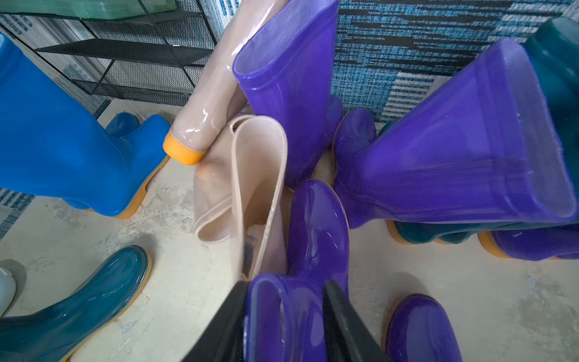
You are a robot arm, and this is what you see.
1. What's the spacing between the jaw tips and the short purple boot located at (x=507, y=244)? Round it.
16 inches.
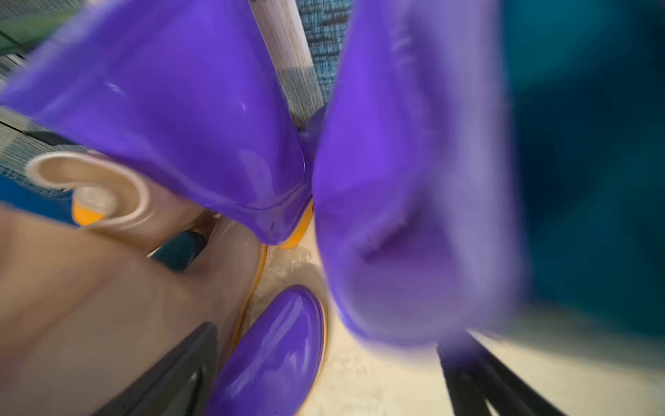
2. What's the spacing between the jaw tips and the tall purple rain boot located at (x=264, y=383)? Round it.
7 inches.
